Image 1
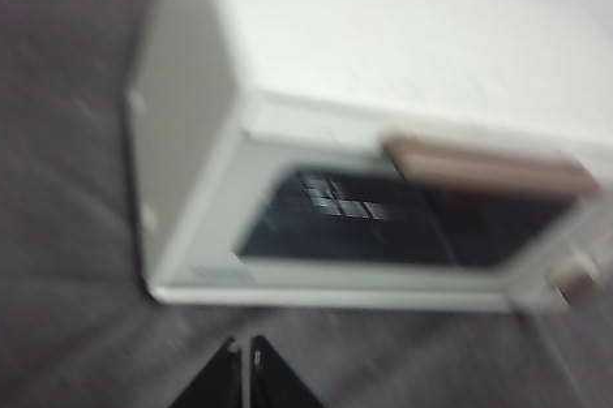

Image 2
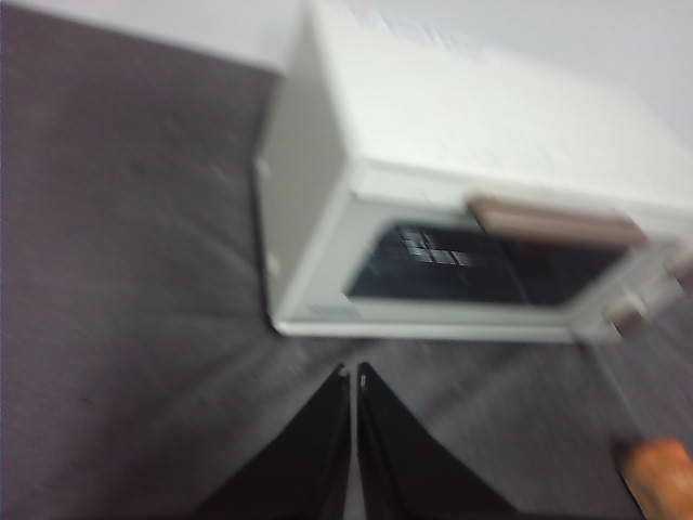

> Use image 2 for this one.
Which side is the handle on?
right
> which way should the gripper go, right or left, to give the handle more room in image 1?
left
